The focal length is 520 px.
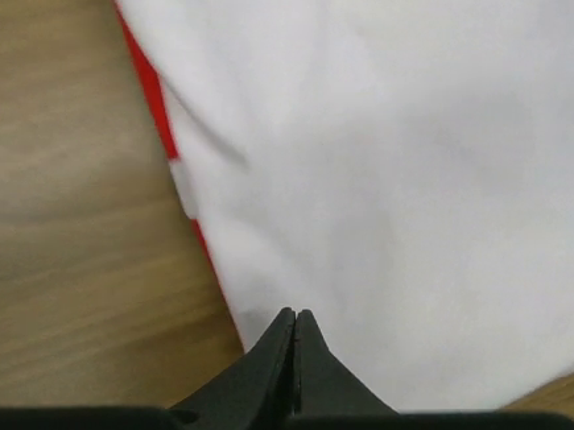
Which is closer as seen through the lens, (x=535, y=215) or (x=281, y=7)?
(x=281, y=7)

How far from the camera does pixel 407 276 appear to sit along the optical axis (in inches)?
6.93

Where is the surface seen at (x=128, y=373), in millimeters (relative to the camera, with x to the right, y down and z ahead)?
(-53, 53, 171)

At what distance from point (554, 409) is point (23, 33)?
0.770 ft

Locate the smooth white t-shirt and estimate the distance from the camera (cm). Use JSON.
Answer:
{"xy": [458, 132], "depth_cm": 17.3}

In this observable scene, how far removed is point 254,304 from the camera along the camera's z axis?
0.17 metres

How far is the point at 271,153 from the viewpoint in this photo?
0.16 m

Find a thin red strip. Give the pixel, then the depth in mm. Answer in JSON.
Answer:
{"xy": [161, 107], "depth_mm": 159}

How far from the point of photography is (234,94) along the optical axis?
157 mm

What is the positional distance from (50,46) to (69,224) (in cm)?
5.3

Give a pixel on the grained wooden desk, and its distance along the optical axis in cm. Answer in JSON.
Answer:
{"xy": [24, 198], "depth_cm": 16.2}

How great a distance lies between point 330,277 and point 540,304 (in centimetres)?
8.2

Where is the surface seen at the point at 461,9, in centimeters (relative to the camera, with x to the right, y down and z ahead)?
(5.6, -6.6, 16.9)

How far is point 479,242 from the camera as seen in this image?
17.9 centimetres

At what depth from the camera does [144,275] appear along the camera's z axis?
6.69 inches

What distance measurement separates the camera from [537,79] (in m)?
0.18

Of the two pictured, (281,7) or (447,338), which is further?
(447,338)

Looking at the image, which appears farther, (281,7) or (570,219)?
(570,219)

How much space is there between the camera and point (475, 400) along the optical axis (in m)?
0.18

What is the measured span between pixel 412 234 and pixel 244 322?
63mm
